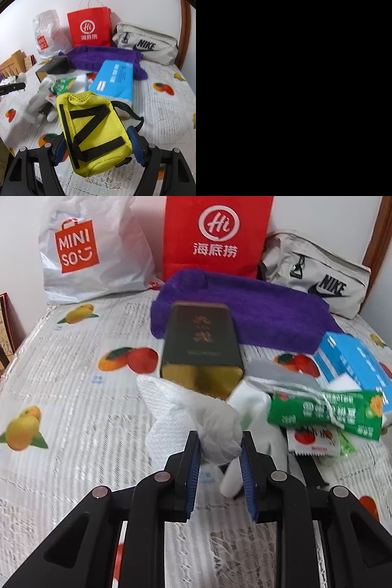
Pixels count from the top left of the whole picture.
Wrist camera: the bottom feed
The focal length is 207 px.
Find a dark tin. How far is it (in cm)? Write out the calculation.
Location: (203, 350)
Edges: (163, 343), (241, 355)
Size in the image = √((241 - 163)² + (355 - 343)²) = 79 px
True size ≈ 7.7 cm
Depth = focal length × true size / size in the image = 207 × 7.7 / 79 = 20.2 cm
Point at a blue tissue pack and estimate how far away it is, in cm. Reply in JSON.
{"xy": [360, 367], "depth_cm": 23.8}
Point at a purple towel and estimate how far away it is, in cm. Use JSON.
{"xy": [249, 310], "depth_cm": 38.5}
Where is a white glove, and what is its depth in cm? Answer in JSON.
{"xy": [220, 437], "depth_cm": 10.7}
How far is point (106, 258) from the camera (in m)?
0.273
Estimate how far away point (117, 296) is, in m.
0.360
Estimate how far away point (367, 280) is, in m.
0.452
